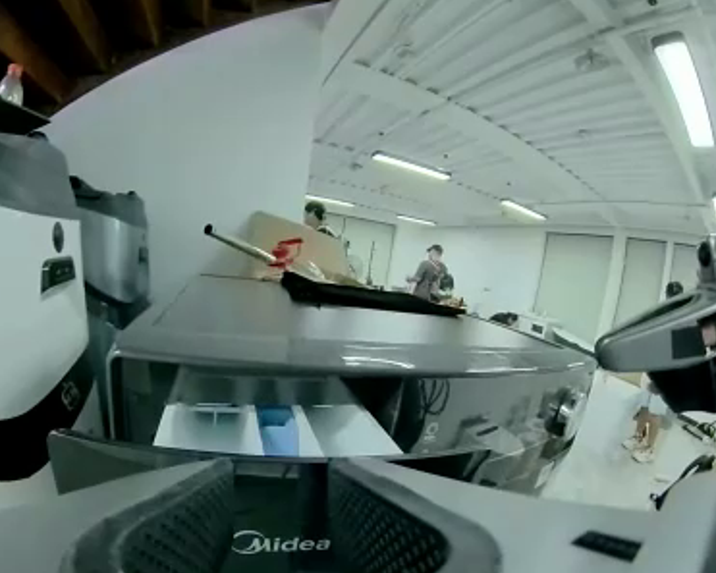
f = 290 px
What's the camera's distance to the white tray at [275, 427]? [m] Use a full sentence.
In camera coordinates, the white tray at [275, 427] has a depth of 0.17 metres.
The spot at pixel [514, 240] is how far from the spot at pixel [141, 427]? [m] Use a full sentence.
The distance separating the spot at pixel [141, 427] and the spot at pixel [514, 240] is roughly 6.14 metres.
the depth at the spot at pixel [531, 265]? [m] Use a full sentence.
The photo places the spot at pixel [531, 265] at a depth of 5.16 metres.
